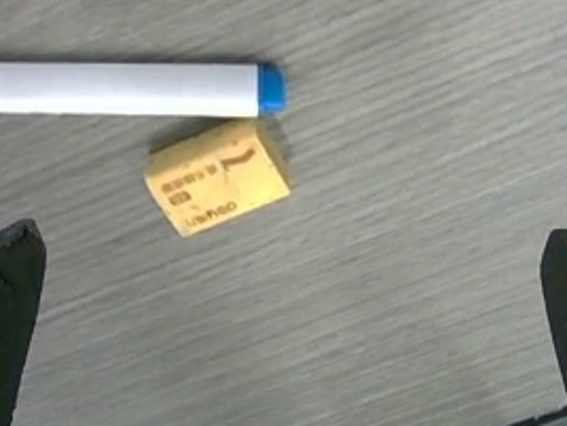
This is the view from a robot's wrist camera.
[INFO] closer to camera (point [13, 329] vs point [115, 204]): point [13, 329]
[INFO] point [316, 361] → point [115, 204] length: 3.5 in
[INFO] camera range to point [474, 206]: 9.5 in
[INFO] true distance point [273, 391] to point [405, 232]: 3.0 in
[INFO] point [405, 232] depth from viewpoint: 9.6 in
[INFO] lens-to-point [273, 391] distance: 11.2 in
